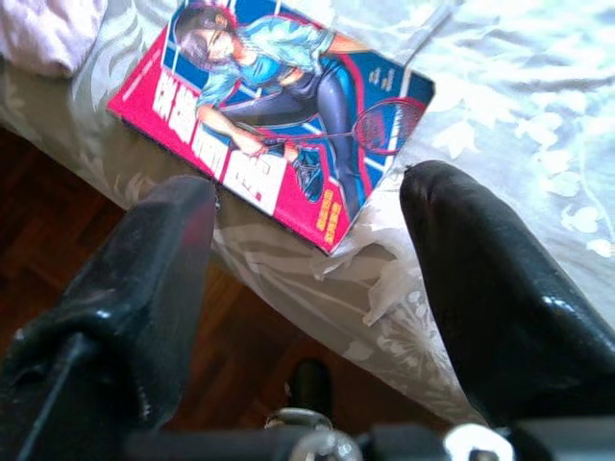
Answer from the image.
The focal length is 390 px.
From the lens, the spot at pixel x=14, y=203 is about 80.2 cm away.
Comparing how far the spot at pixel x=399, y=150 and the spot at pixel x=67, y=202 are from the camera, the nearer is the spot at pixel x=399, y=150.
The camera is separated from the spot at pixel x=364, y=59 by 28.7 cm.
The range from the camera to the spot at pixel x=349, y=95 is 28.6 cm.
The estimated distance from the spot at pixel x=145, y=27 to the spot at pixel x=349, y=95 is 17.8 cm.
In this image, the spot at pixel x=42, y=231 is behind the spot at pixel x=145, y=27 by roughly 47.7 cm.
